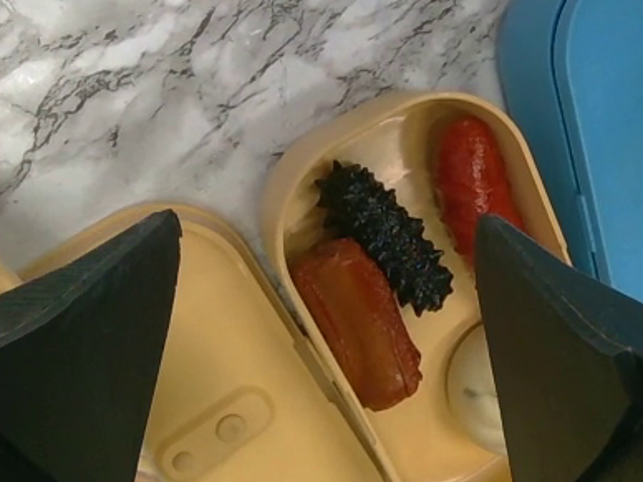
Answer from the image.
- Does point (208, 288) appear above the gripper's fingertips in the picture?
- no
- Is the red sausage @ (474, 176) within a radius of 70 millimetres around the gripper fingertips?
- no
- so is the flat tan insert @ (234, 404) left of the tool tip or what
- yes
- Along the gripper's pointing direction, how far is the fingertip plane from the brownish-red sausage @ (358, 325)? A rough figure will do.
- 3 centimetres
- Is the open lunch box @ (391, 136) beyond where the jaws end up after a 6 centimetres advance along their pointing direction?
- yes
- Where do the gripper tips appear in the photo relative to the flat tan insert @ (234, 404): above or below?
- above
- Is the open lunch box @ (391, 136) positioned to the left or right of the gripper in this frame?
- right
